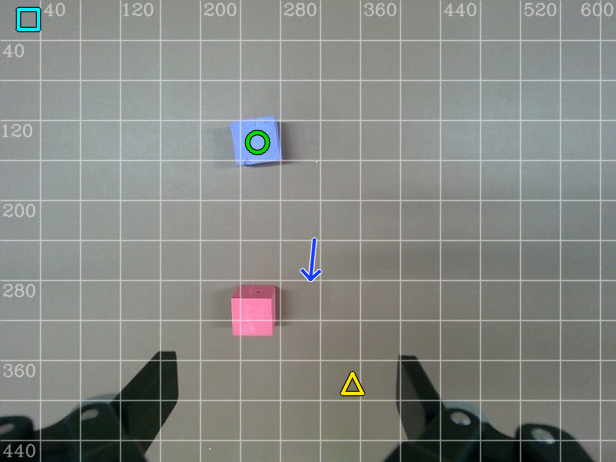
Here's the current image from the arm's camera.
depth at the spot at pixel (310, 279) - 0.600 m
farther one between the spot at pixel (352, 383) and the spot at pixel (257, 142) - The spot at pixel (352, 383)
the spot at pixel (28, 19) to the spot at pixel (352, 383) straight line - 0.739 m
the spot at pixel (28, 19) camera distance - 0.527 m
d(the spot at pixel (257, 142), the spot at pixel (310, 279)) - 0.230 m
